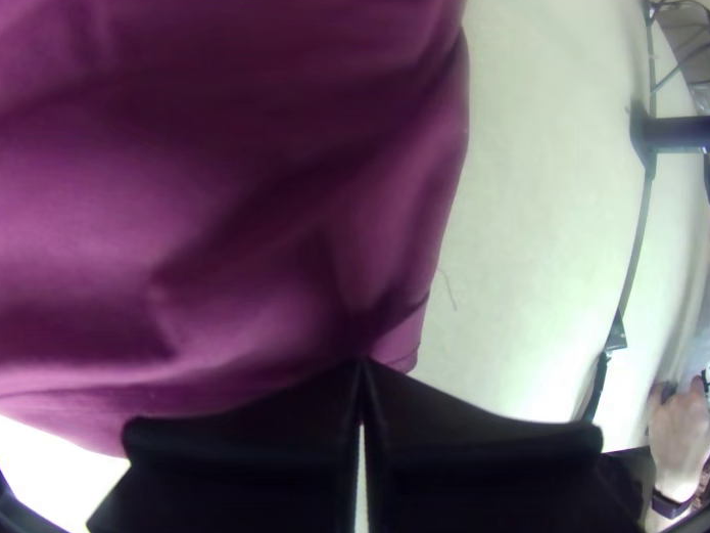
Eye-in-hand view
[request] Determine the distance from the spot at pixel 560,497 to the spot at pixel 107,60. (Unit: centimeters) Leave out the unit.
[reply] 14.4
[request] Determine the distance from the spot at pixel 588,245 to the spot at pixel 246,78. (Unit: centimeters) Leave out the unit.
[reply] 18.9
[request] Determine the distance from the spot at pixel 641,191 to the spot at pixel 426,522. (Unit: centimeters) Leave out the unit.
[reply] 27.8
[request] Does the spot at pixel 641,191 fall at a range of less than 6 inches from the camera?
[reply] no
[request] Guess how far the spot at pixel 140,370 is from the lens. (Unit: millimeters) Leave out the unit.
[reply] 85
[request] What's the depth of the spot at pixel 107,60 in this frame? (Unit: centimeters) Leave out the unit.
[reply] 7.4
